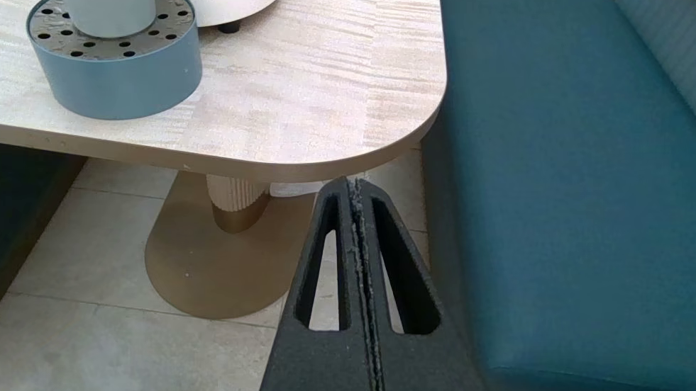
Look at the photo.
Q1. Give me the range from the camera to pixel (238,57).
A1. about 15.6 inches

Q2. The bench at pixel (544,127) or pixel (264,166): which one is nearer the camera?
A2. pixel (264,166)

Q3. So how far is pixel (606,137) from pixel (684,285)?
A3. about 11.6 inches

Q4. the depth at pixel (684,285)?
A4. about 26.4 inches

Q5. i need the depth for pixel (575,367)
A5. about 22.5 inches

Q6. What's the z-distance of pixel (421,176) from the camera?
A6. about 54.4 inches

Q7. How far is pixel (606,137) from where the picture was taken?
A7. about 33.7 inches

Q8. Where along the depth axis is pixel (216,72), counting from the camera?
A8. about 14.9 inches

